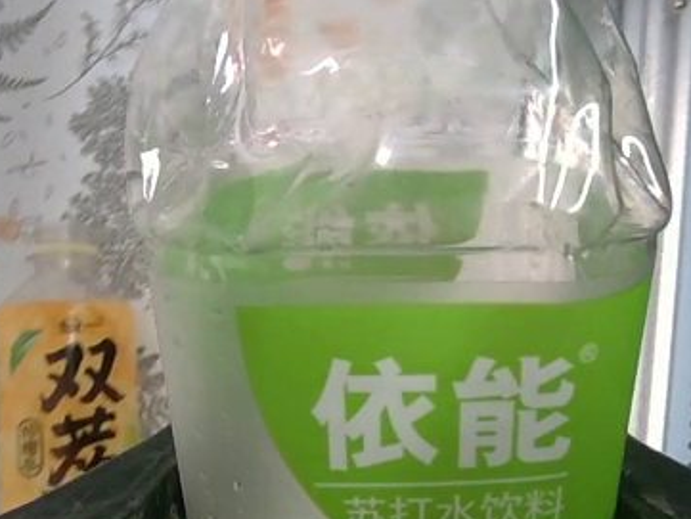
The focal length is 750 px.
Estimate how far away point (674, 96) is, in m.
0.404
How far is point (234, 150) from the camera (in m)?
0.072
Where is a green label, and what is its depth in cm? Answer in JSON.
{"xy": [450, 433], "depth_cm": 7.4}
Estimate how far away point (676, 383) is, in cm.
39.0
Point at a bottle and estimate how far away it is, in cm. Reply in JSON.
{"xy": [64, 336], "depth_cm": 32.2}
